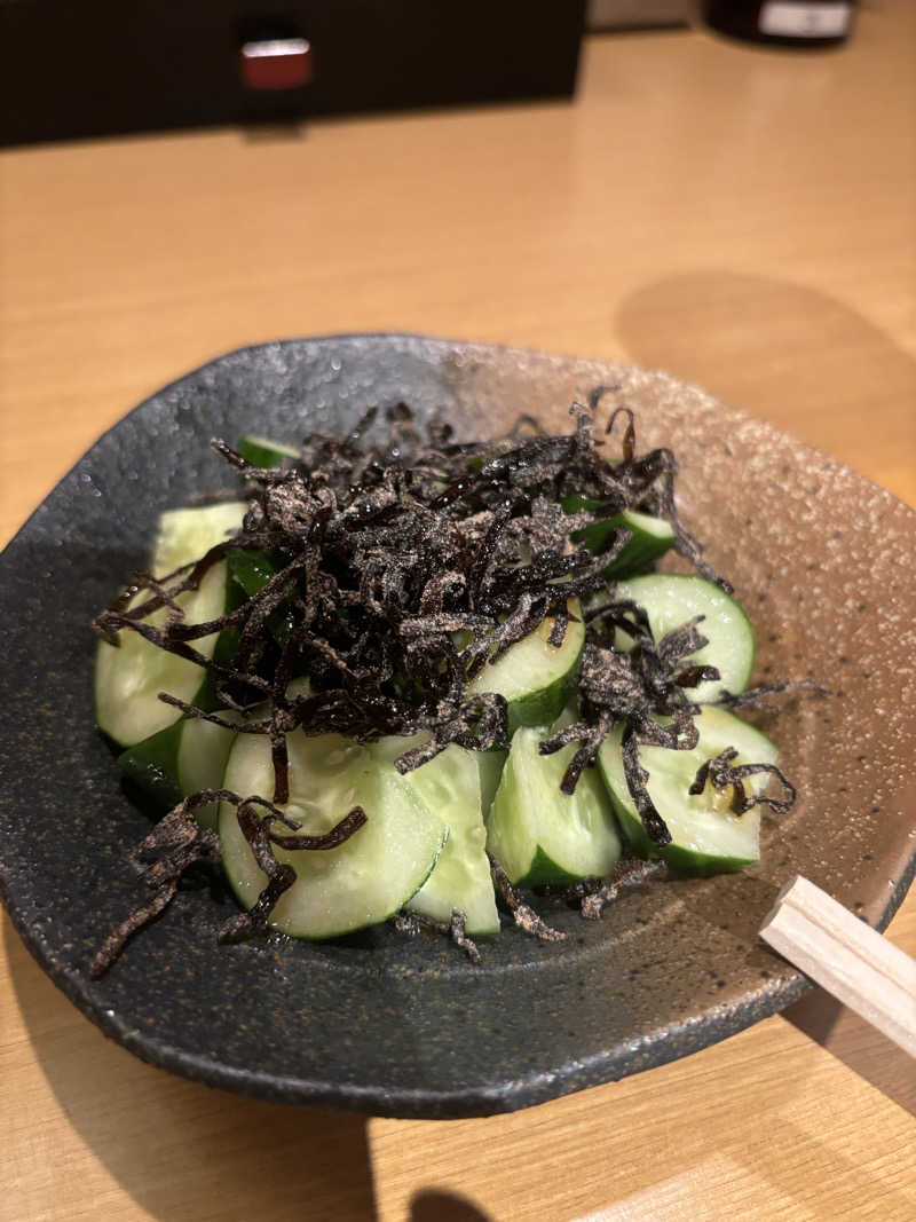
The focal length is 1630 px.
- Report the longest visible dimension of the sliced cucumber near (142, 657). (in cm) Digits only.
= 4.3
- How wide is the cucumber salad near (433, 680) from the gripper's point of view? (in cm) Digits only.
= 11.0
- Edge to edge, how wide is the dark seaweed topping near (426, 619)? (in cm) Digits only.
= 8.9
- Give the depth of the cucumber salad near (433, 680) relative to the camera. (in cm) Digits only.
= 25.3
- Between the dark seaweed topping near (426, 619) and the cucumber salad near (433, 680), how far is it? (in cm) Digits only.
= 1.0
